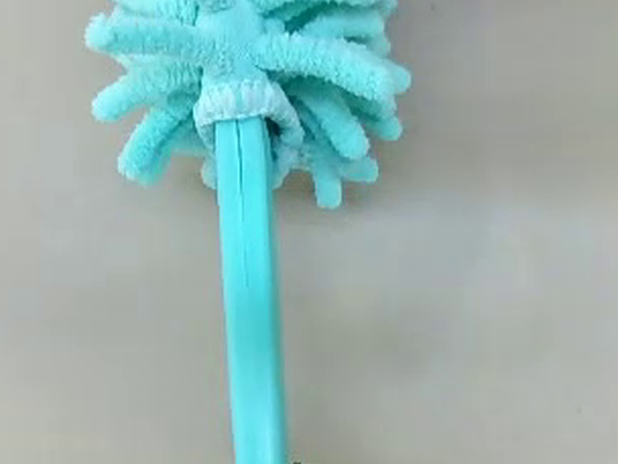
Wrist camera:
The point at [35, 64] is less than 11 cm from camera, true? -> no
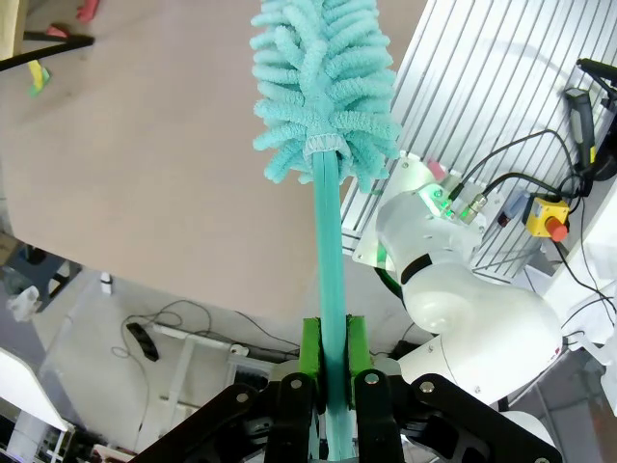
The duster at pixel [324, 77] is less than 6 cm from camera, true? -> no
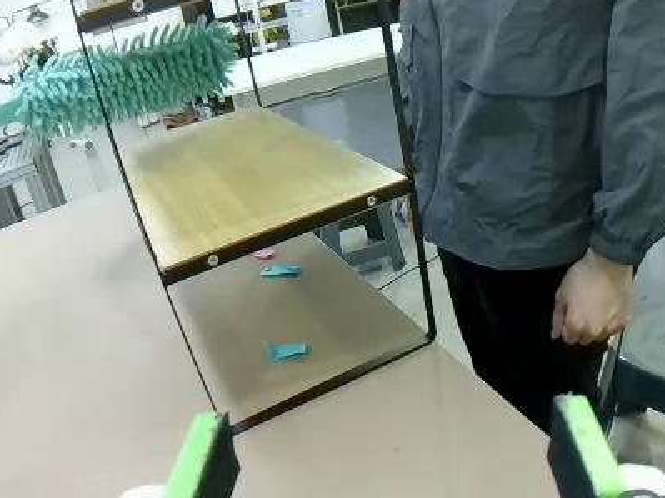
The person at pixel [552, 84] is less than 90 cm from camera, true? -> yes
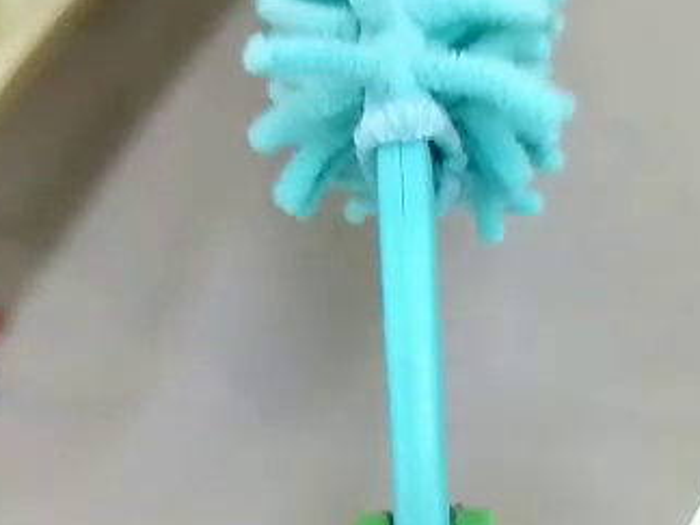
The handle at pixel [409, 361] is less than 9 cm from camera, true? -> no
